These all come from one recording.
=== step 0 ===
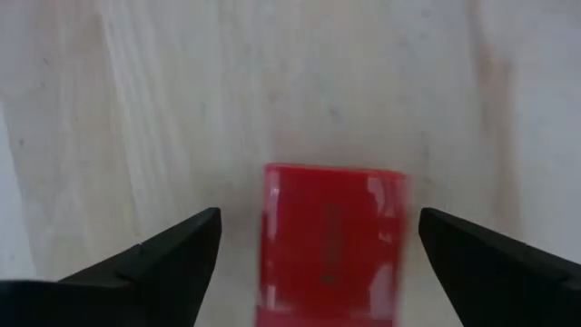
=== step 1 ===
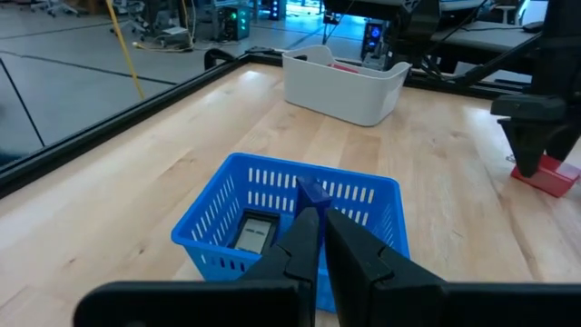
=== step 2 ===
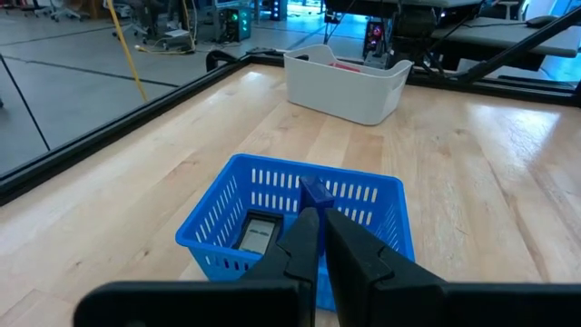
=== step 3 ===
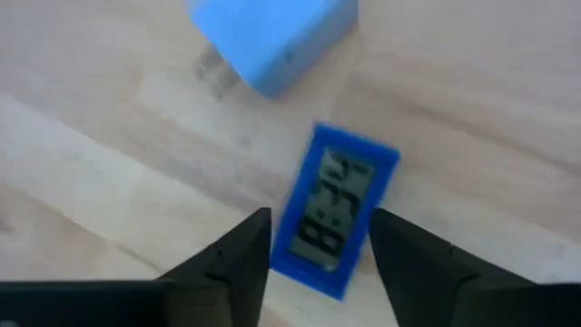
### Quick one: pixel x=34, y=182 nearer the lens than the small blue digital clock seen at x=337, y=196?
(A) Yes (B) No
B

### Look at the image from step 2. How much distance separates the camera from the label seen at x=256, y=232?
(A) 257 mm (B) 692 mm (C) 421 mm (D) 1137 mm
A

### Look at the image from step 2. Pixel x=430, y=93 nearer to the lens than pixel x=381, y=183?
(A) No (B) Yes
A

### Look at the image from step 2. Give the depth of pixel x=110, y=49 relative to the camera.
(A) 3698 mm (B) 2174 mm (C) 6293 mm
A

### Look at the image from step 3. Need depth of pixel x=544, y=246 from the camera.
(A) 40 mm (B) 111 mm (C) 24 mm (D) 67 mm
B

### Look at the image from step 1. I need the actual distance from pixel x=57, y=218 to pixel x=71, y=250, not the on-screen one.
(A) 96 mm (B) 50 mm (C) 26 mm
B

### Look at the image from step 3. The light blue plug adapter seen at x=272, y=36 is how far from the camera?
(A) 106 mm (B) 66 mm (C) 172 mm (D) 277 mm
A

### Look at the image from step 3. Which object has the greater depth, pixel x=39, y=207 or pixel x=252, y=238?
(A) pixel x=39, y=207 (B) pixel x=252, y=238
A

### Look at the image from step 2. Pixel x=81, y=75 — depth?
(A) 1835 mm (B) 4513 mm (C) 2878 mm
C

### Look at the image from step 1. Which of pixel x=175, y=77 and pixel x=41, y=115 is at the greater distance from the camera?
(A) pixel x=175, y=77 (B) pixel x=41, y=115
A

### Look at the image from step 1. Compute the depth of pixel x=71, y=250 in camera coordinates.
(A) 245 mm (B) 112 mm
A

